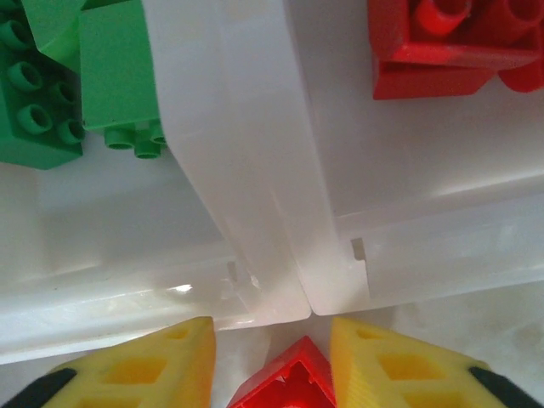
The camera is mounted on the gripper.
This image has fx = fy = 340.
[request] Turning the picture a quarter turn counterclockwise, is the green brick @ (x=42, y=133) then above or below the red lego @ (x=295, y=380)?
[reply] below
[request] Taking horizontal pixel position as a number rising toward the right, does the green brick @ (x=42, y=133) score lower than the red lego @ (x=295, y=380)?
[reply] yes
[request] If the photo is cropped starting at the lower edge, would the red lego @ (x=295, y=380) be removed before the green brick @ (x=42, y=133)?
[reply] yes
